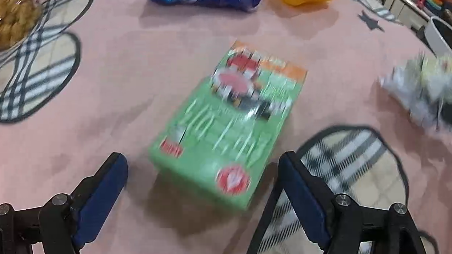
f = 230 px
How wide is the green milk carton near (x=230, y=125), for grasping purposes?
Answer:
The green milk carton near (x=230, y=125): about 46 millimeters.
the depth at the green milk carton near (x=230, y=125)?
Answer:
101 millimeters or so.
